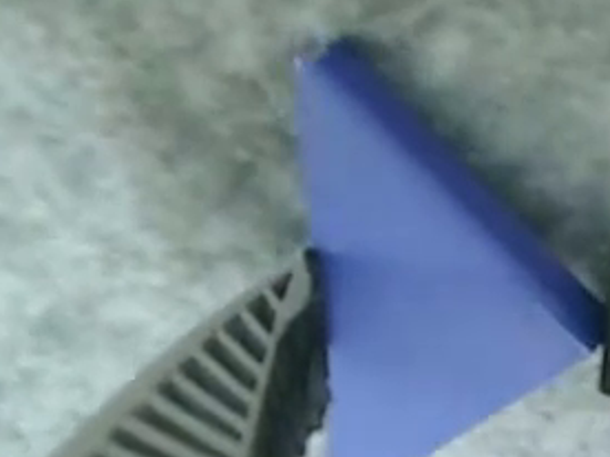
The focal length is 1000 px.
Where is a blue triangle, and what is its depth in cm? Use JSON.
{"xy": [425, 299], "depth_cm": 11.5}
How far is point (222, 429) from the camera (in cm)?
9.6
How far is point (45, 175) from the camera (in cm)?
11.3
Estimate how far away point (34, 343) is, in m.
0.124
